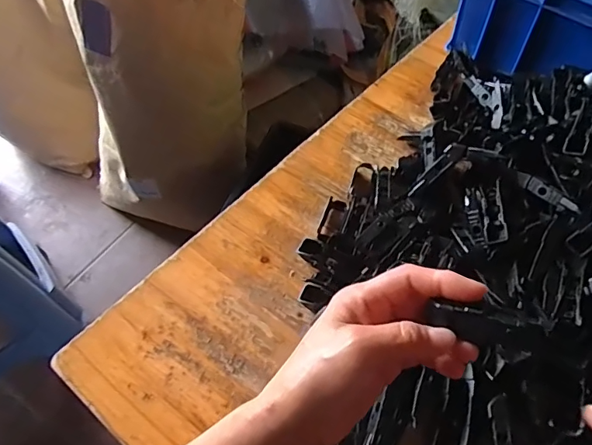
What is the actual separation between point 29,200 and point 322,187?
46.38 inches

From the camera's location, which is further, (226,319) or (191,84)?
(191,84)

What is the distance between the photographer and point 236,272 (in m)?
0.418

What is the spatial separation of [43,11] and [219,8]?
27.13 inches

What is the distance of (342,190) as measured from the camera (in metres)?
0.471

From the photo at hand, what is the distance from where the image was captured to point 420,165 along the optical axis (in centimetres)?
45.4

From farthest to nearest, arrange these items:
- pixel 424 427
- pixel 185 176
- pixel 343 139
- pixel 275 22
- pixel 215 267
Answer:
pixel 275 22 > pixel 185 176 > pixel 343 139 > pixel 215 267 > pixel 424 427

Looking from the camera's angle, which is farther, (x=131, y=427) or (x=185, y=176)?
(x=185, y=176)

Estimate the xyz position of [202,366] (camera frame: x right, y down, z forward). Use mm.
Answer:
(-72, 111, 373)

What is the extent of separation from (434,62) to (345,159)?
7.72 inches

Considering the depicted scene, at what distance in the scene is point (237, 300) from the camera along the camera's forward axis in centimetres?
40.3

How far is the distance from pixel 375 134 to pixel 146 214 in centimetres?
84.4

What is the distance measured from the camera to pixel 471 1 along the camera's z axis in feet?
1.751

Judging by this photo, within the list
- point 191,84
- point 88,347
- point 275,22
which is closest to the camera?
point 88,347

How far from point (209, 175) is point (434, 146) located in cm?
77.5

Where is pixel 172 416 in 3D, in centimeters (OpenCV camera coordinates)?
(-8.9, 14.1, 35.2)

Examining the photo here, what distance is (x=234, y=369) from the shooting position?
1.217ft

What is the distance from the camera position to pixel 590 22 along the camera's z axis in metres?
0.456

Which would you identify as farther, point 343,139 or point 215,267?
point 343,139

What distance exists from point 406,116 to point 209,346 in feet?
1.087

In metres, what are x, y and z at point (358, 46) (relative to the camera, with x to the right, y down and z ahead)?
(0.189, -0.524, 1.392)

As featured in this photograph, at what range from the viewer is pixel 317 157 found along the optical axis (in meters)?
0.494

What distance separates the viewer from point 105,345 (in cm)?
38.2
